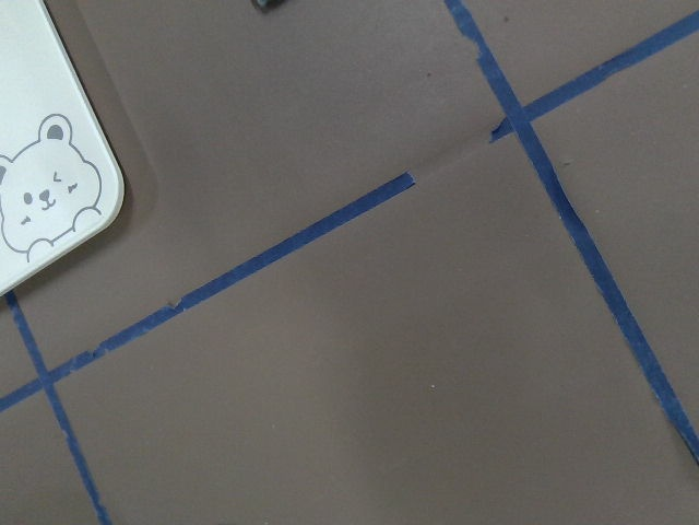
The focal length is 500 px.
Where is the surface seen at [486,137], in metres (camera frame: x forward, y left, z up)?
(0.309, -0.083, 0.076)

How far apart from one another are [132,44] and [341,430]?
315mm

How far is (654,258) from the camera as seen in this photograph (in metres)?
0.288

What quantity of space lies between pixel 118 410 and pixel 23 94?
0.258 meters

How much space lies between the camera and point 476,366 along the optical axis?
0.314 m

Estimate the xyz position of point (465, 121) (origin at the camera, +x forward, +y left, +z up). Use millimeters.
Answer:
(313, -71, 86)

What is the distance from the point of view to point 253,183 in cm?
34.9

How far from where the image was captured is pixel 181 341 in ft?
1.200

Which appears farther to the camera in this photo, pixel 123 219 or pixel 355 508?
pixel 123 219

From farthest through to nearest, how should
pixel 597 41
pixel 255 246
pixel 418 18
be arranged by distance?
pixel 255 246 > pixel 418 18 > pixel 597 41

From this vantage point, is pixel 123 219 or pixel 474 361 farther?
pixel 123 219

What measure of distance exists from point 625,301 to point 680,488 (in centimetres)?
11.0

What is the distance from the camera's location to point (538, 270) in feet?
0.996

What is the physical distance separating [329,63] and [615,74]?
0.174 metres

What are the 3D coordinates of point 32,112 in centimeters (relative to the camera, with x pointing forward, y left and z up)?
(39.3, 24.9, 11.6)

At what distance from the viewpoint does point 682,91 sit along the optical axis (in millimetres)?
283

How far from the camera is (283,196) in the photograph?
34.4 centimetres

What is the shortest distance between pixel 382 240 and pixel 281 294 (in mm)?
80

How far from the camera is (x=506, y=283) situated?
1.012ft

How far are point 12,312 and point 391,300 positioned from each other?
309 millimetres

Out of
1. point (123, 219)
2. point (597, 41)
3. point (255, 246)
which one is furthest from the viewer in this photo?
point (123, 219)

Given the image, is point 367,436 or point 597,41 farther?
point 367,436

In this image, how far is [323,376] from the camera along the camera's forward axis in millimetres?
339
